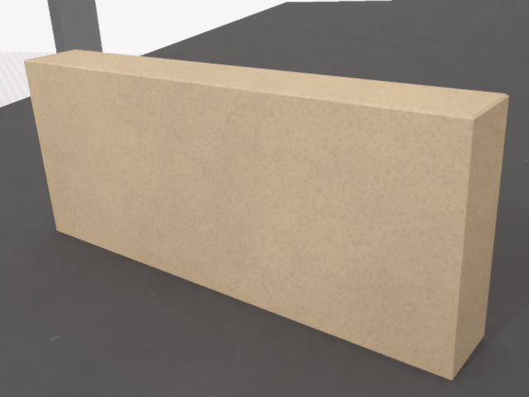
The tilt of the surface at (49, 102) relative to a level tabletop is 90 degrees.
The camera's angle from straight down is 67 degrees.
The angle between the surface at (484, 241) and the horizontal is 90 degrees.
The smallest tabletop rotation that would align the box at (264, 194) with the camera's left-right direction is 37 degrees.
